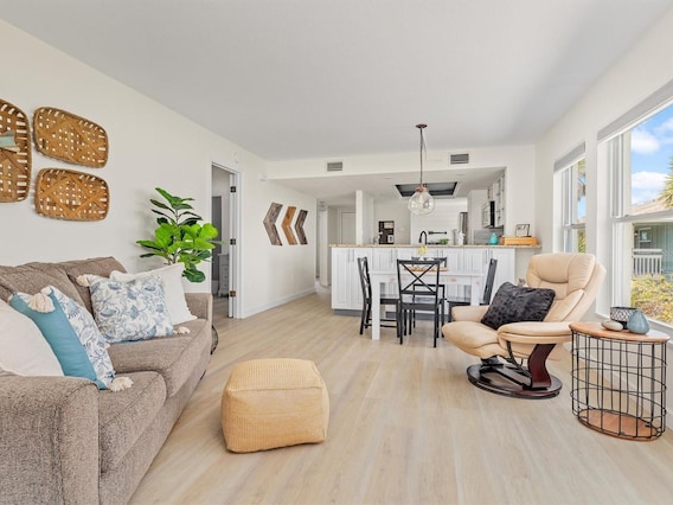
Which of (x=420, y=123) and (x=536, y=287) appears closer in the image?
(x=536, y=287)

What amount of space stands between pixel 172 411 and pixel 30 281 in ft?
3.35

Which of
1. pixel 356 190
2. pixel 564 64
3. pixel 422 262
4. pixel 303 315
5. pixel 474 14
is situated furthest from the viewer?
pixel 356 190

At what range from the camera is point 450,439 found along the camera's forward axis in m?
2.15

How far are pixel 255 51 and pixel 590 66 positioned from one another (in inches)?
103

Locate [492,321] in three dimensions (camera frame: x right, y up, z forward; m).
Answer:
(1.25, -0.56, 3.15)

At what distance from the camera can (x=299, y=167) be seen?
6385 millimetres

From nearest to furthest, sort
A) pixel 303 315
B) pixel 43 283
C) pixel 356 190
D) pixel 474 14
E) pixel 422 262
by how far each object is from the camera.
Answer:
pixel 43 283
pixel 474 14
pixel 422 262
pixel 303 315
pixel 356 190

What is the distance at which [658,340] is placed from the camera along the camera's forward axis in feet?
6.91

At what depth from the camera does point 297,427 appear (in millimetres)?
1987

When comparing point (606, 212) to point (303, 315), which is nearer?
point (606, 212)

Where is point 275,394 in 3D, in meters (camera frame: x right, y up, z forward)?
(-0.31, -0.73, 1.97)

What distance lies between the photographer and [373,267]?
600 cm

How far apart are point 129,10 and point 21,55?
873mm

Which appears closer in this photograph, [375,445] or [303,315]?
[375,445]

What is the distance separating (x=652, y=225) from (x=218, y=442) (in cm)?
317

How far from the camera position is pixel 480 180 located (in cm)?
686

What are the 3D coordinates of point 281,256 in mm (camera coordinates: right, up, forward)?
(-1011, -76, 7020)

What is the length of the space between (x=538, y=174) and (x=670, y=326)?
327cm

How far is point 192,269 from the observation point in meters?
3.59

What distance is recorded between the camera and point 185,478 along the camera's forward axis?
5.73 ft

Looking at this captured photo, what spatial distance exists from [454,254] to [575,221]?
171 cm

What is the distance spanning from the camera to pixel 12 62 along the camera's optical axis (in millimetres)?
2425
